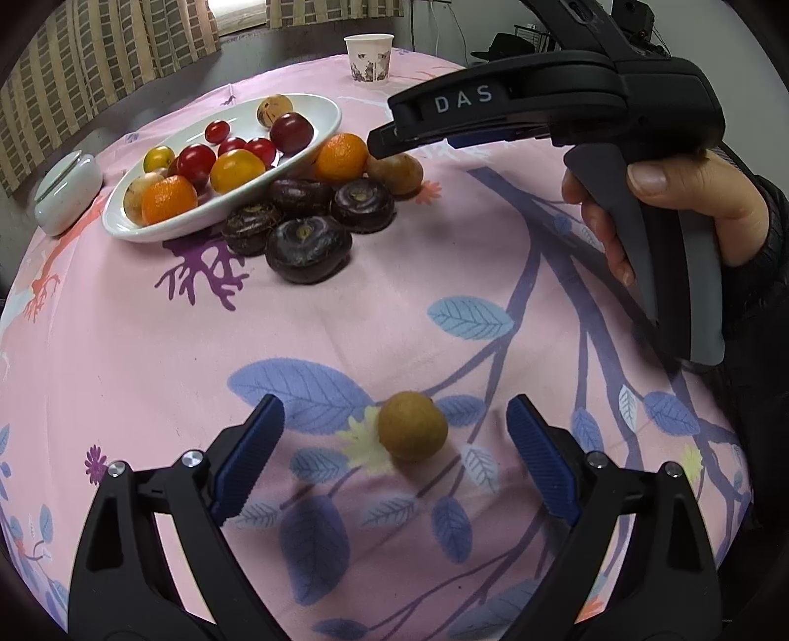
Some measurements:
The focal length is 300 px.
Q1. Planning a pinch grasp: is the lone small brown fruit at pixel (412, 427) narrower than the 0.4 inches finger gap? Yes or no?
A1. no

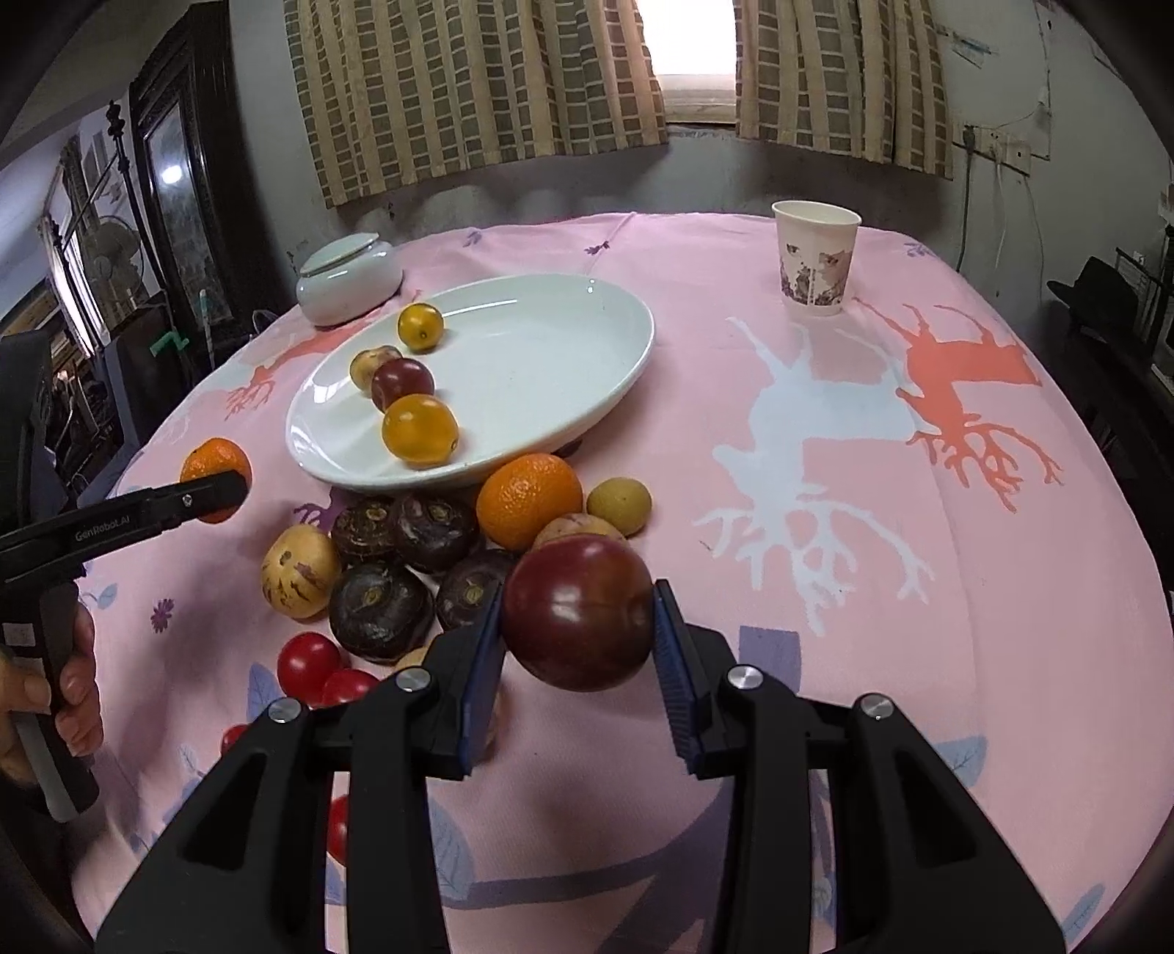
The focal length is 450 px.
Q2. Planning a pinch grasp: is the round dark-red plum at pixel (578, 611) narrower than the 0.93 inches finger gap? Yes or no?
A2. no

